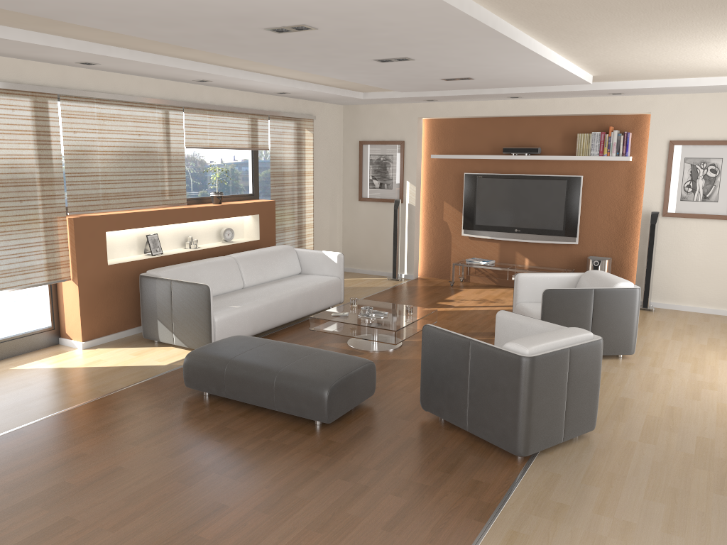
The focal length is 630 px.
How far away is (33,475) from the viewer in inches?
138

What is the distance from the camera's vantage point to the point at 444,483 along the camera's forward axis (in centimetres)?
347

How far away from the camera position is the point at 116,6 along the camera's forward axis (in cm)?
324

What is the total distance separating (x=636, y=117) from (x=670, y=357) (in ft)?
11.0

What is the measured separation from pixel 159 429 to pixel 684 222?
6.26 metres

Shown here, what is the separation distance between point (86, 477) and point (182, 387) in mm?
1402

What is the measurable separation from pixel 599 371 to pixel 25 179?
15.4 ft

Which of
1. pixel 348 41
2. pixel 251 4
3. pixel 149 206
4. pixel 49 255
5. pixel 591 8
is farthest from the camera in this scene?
pixel 149 206

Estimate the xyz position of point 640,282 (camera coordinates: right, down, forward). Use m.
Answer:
(3.39, 0.13, 7.71)

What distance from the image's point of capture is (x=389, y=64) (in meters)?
5.19

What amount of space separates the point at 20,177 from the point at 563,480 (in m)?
4.70

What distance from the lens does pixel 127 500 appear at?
10.7ft

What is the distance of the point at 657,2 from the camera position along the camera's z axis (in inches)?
132

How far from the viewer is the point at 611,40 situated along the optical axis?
4.45 metres

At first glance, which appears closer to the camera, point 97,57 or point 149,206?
point 97,57

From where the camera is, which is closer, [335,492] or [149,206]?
[335,492]

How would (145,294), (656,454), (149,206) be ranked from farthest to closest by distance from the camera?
(149,206) → (145,294) → (656,454)

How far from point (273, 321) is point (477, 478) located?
321 cm

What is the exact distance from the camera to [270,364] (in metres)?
4.36

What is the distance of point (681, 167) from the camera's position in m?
7.29

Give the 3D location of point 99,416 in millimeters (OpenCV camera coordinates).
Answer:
(-1802, 982, 4301)

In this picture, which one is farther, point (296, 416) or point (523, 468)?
point (296, 416)

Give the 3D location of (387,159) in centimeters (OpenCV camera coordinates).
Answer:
(36, -164, 914)
